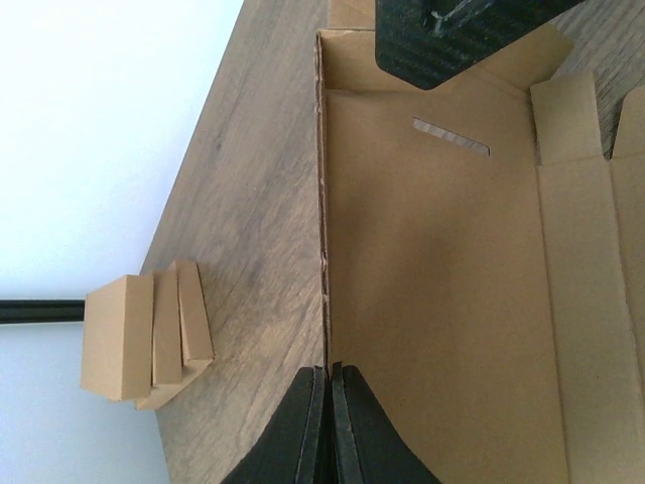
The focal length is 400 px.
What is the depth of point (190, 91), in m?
0.57
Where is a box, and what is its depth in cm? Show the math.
Pixel: (117, 327)
Edges: (115, 400), (118, 279)
Size in the image = √((118 - 115)² + (400 - 279)²) = 121 px
Physical size ≈ 12.9 cm
Distance from the camera = focal length · physical size / size in the image = 400 · 12.9 / 121 = 42.6 cm
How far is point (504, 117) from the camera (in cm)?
18.5
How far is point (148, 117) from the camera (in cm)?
56.5
